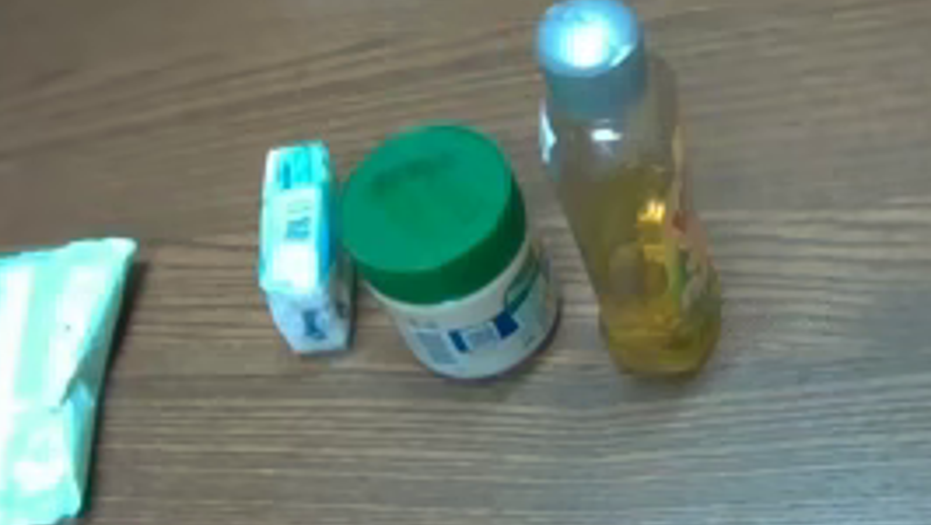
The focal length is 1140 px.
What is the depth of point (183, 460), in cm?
46.3
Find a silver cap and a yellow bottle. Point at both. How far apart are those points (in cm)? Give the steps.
Silver cap: pixel (589, 47), depth: about 32.3 cm
Yellow bottle: pixel (614, 145), depth: about 34.4 cm
Difference in the image plane: about 2.7 cm
Depth difference = 34.4 - 32.3 = 2.1 cm
Total distance = sqrt(difference in the image plane^2 + depth difference^2) = sqrt(2.7^2 + 2.1^2) = 3.4 cm
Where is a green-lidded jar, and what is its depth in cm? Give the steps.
Location: (435, 218)
Edges: (392, 137), (508, 368)
Size in the image = sqrt((508 - 392)^2 + (368 - 137)^2) = 258 px
Actual size: about 9.9 cm
Distance from the camera = focal length * actual size / size in the image = 1140 * 9.9 / 258 = 43.7 cm
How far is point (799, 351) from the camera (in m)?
0.440
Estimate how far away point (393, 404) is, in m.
0.460
